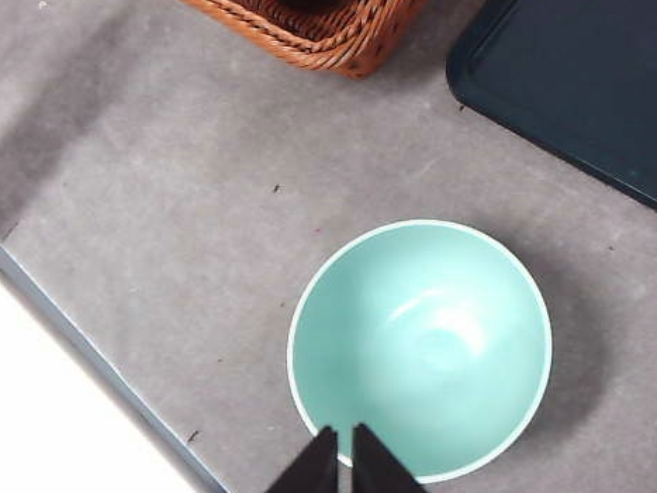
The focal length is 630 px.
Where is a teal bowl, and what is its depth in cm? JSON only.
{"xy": [419, 348], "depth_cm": 33.2}
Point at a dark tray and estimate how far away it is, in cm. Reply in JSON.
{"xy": [647, 85], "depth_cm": 33.4}
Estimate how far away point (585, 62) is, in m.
0.350
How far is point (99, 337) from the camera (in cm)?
41.1
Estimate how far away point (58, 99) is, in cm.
48.8
